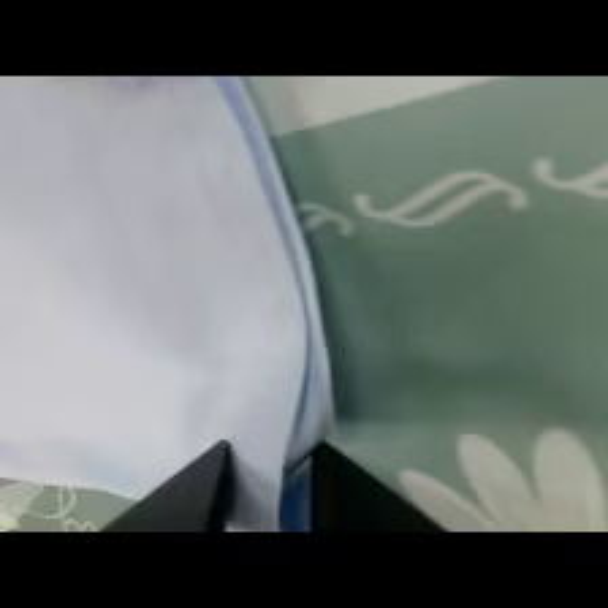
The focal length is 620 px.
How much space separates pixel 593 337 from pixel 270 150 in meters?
0.08

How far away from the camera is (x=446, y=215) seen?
5.34 inches

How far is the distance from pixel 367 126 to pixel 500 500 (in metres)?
0.10

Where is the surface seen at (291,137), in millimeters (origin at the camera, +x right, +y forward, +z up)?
(6, 143, 46)

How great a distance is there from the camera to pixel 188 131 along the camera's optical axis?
152 millimetres

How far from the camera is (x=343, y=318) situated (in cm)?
16.2

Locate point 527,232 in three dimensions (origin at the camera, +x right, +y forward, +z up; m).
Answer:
(0.055, 0.129, 0.022)

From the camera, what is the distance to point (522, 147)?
0.397ft

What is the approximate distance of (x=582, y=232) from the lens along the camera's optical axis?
12.4cm

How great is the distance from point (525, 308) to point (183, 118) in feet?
0.30

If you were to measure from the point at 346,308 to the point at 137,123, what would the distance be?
0.07m

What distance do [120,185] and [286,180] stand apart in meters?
0.05

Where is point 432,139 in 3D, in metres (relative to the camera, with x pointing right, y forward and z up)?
(0.035, 0.128, 0.041)

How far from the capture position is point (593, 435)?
5.76 inches

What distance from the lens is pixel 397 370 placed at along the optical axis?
16.3 cm

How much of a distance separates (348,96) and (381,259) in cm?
3.8

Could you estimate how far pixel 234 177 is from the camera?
15.2cm

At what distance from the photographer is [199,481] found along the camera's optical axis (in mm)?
157
